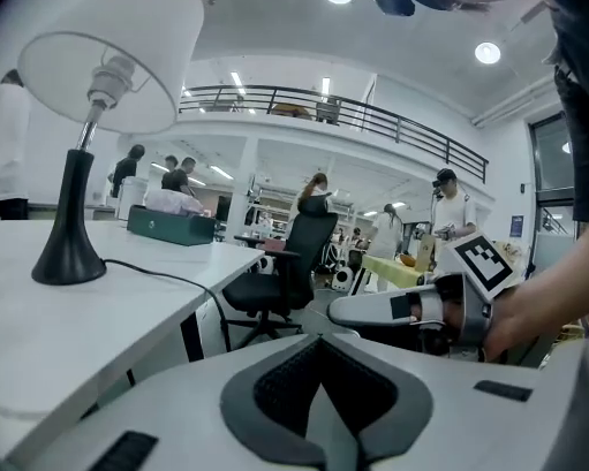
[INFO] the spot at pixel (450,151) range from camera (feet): 9
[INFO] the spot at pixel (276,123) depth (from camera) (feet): 9
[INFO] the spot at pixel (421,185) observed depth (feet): 10
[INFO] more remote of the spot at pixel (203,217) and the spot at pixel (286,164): spot at pixel (286,164)
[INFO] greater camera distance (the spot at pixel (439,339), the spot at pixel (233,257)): spot at pixel (233,257)
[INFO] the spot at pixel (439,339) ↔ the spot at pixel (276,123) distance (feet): 11
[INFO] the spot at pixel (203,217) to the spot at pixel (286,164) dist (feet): 14
